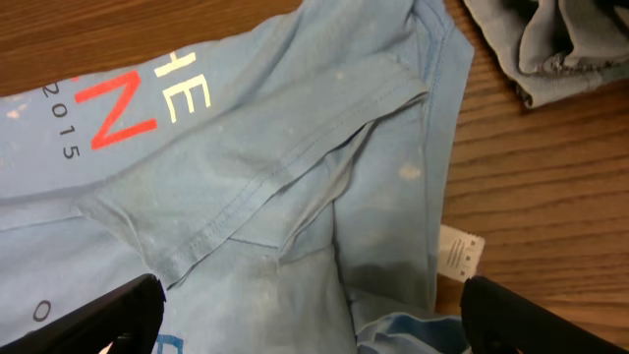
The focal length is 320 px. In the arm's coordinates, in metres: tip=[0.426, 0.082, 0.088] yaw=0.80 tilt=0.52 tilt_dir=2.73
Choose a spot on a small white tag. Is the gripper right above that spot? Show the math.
Small white tag: pixel (462, 245)
Spot straight below the gripper: (342, 246)
Offset right in the picture ≈ 0.065 m
Offset up in the picture ≈ 0.002 m
Picture right, in the arm's axes = (cos(yaw), sin(yaw)) = (cos(0.80), sin(0.80)) = (0.697, 0.717)
Picture up, in the arm's axes = (-sin(yaw), cos(yaw)) = (-0.717, 0.697)
Move = offset right × picture right + offset up × picture up = 0.065 × (0.697, 0.717) + 0.002 × (-0.717, 0.697) = (0.044, 0.048) m
Goal = tip + move = (0.426, 0.082) + (0.044, 0.048) = (0.470, 0.130) m
Distance to move = √(0.044² + 0.048²) = 0.065 m
Lined up (within 0.02 m)? 0.065 ≥ 0.02, so no
